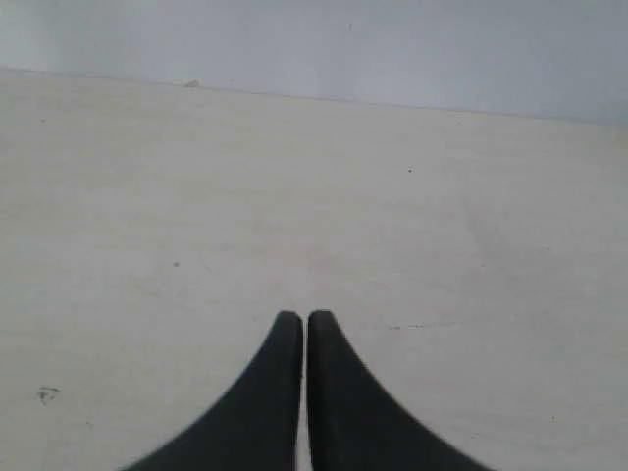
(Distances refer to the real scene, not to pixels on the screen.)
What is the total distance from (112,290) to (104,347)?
52mm

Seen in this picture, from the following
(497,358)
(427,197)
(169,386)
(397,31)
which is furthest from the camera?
(397,31)

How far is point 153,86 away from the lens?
0.664 m

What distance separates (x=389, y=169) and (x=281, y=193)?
0.417 feet

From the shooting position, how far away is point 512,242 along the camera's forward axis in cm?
42.8

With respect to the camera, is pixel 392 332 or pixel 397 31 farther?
pixel 397 31

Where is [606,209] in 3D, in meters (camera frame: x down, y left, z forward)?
(-0.005, -0.289, 0.480)

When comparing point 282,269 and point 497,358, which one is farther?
point 282,269

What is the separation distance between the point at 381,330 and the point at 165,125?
37.4 cm

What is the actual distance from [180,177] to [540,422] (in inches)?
14.45

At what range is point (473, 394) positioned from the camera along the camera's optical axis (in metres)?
0.301

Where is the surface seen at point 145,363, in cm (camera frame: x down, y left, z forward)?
(9.4, 10.5, 30.6)

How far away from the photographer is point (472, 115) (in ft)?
2.130

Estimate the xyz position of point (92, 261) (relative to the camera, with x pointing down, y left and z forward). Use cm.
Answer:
(3.6, 17.1, 37.9)

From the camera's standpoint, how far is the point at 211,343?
0.321 m

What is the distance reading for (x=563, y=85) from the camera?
62.1cm

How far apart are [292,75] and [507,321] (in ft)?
1.405

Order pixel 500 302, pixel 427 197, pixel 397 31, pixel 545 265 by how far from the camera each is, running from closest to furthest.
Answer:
pixel 500 302 < pixel 545 265 < pixel 427 197 < pixel 397 31

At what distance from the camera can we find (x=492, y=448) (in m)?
0.274

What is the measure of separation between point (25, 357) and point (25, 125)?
1.128ft

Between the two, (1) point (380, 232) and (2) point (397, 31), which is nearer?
(1) point (380, 232)

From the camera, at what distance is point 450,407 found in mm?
293

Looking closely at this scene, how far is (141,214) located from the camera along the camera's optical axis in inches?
16.97
